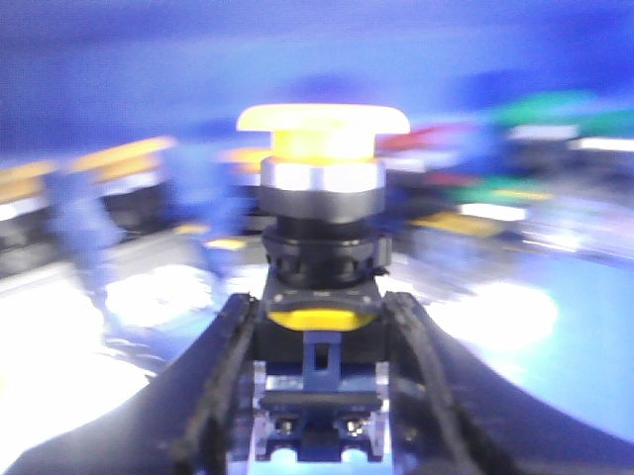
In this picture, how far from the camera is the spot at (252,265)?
around 21.7 centimetres
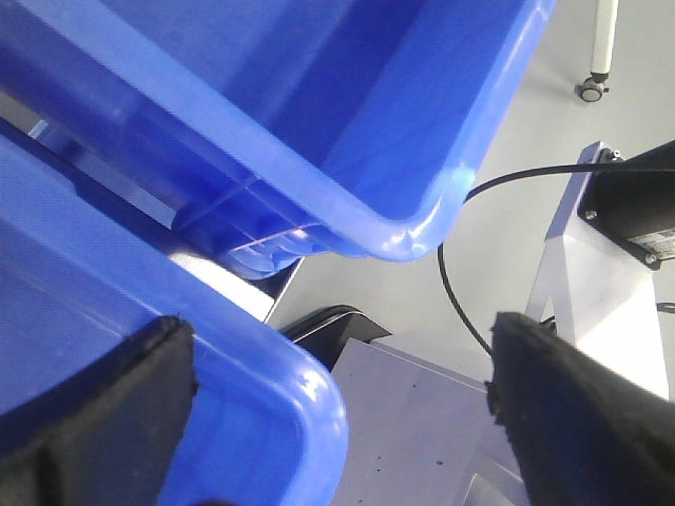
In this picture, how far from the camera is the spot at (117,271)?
around 14.5 centimetres
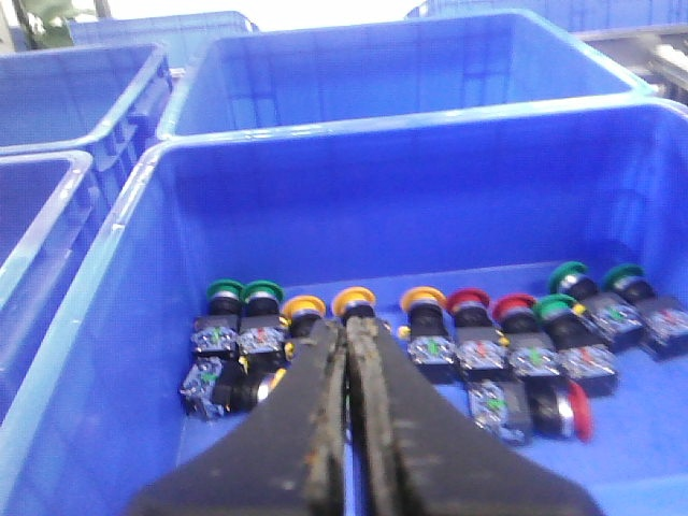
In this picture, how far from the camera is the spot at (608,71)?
around 49.8 centimetres
